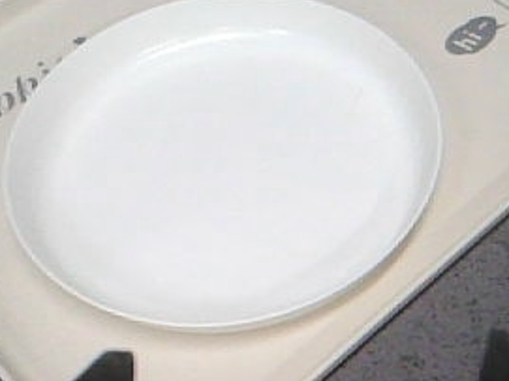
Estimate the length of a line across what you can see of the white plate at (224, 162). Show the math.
Actual size ≈ 18.1 cm
Opposite edges: (6, 162), (438, 162)
Apparent size = 438 − 6 = 432 px
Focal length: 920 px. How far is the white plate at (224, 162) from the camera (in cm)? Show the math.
Distance = focal length × actual size / apparent size = 920 × 18.1 / 432 = 38.5 cm
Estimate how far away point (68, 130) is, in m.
0.413
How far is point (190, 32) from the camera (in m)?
0.443
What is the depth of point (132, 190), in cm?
39.5
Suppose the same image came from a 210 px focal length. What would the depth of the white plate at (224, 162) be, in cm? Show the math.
Distance = focal length × actual size / apparent size = 210 × 18.1 / 432 = 8.8 cm
